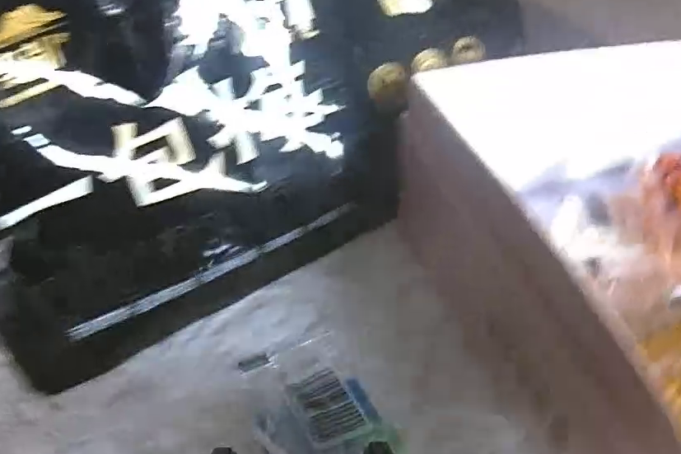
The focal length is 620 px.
Size comparison in the real world: which is bigger, the barcode or the large black snack bag at (142,53)? the large black snack bag
Does the large black snack bag at (142,53) need to move down or up in the image so that it reaches the barcode? down
In the picture, would the large black snack bag at (142,53) be moved right or left to get to the barcode? right
